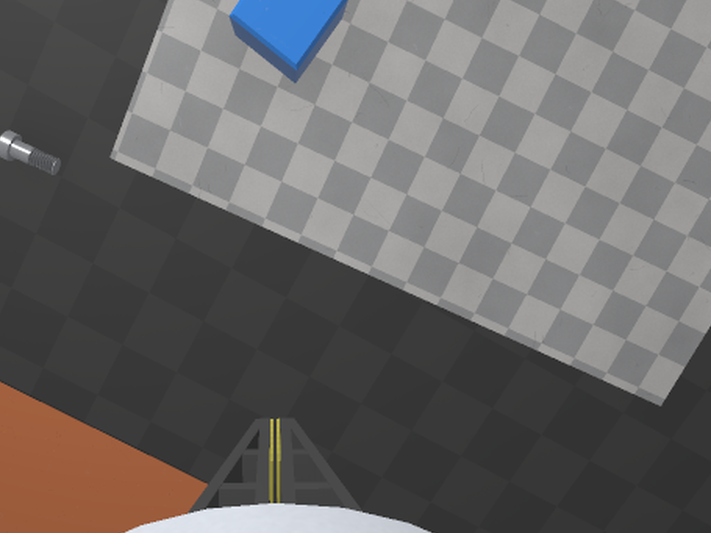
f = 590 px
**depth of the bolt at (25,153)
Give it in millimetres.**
250 mm.

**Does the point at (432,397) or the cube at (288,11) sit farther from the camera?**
The point at (432,397).

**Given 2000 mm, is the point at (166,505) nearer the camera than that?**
Yes.

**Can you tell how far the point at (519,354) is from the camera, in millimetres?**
299 mm.

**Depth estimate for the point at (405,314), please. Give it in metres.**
0.290 m.

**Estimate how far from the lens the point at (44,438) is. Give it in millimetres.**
1069 mm.

